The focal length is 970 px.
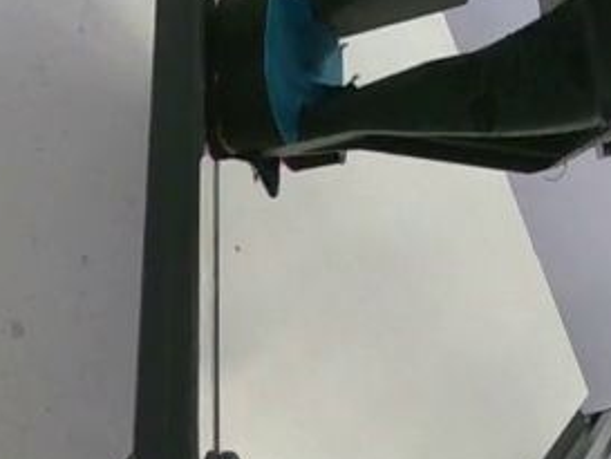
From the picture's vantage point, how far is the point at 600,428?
27.75 inches

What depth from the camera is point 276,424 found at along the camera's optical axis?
388 mm

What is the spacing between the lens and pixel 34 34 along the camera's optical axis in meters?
0.347

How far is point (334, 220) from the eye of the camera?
1.590 ft

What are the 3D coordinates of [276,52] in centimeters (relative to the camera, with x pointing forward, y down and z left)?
(23.2, -4.0, 0.7)

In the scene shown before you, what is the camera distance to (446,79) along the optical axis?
220 mm

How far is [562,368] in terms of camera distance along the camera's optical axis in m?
0.685

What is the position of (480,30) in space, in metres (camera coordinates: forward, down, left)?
(0.719, -0.138, -0.121)

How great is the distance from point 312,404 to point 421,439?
0.313ft

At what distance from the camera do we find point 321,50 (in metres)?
0.243

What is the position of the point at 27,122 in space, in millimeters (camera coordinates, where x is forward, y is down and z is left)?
(331, -36, 95)

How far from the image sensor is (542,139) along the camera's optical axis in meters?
0.216

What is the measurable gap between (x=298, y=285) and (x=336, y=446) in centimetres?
7.4

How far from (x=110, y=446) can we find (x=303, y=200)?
0.187 meters

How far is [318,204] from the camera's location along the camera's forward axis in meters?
0.476
